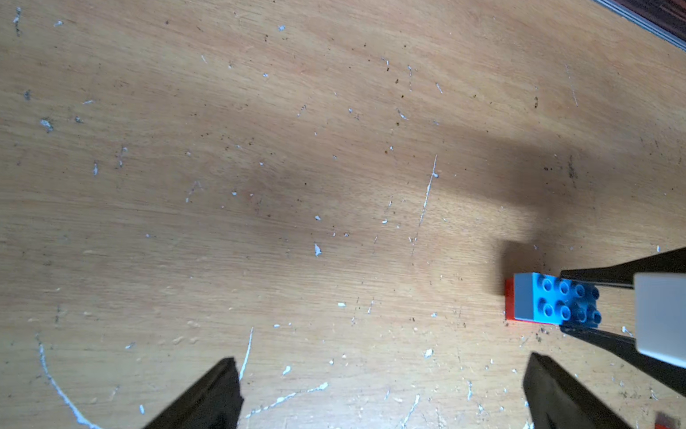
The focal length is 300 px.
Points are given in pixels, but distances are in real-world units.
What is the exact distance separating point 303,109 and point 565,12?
0.370 m

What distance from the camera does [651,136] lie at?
0.336 metres

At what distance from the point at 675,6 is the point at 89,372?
0.737 meters

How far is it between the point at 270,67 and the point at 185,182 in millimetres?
99

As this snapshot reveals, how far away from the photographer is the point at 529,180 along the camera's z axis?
271 mm

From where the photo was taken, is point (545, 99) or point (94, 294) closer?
point (94, 294)

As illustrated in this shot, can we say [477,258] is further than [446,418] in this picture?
Yes

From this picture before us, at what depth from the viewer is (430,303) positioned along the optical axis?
225mm

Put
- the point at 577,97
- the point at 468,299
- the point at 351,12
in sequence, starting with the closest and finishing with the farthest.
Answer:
the point at 468,299, the point at 351,12, the point at 577,97

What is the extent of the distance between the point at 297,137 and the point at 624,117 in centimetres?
40.4

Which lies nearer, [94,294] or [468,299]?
[94,294]

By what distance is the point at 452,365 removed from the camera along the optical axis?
221mm

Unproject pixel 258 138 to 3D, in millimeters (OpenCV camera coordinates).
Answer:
(-58, -50, 217)

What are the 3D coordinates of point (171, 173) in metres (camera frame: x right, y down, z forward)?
(-0.105, -0.025, 0.200)

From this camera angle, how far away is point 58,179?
187 millimetres

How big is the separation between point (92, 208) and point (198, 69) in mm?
103

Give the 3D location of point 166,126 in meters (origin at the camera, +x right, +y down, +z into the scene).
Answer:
(-0.111, -0.053, 0.204)

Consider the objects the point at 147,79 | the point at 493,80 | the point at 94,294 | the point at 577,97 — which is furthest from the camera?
the point at 577,97

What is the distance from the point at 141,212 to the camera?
0.632ft

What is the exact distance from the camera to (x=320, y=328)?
204 mm

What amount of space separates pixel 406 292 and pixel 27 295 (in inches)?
8.44

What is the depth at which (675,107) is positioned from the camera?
14.39 inches

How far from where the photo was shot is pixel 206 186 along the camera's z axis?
20.3cm
